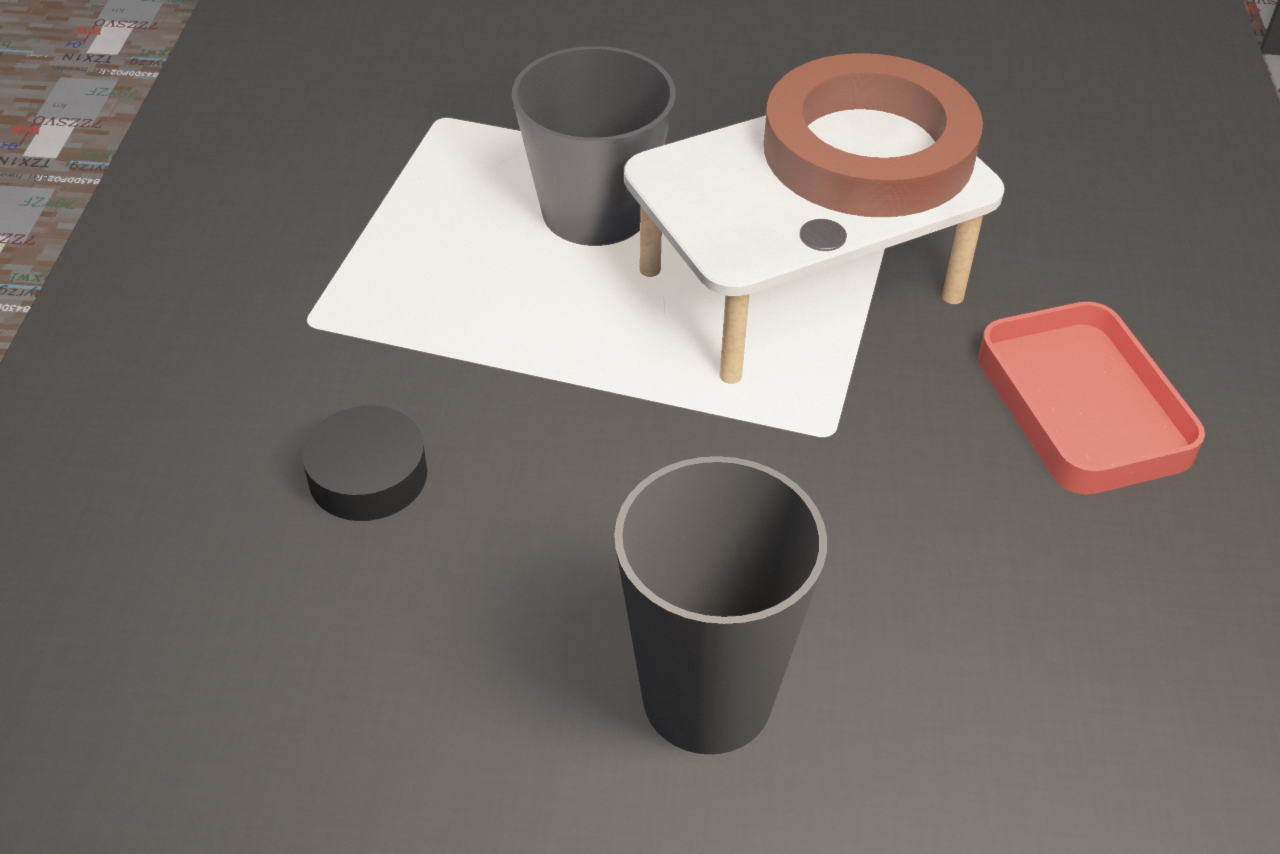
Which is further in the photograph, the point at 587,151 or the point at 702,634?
the point at 587,151

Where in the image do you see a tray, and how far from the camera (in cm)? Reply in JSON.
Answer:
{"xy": [1089, 397], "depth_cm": 76.1}

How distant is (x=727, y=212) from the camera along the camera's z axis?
0.75 meters

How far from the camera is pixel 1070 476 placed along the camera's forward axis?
2.345ft

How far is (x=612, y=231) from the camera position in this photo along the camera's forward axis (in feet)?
2.74

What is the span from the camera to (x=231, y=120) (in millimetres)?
923

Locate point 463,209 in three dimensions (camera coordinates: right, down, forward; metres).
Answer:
(-0.105, -0.129, 0.864)

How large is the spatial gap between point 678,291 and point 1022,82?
312 mm

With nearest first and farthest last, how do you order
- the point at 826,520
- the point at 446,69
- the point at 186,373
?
the point at 826,520 → the point at 186,373 → the point at 446,69

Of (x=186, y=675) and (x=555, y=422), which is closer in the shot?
(x=186, y=675)

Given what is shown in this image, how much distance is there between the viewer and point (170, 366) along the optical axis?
2.536 feet

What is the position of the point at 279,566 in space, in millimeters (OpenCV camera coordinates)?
(-170, 66, 684)

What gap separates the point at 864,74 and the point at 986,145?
15.5cm

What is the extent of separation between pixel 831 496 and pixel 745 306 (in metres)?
0.10

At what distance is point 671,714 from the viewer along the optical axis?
1.964 feet

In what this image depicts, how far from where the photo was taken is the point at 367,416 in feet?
2.37

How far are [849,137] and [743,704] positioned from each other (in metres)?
0.35

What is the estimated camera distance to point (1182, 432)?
74.2 centimetres
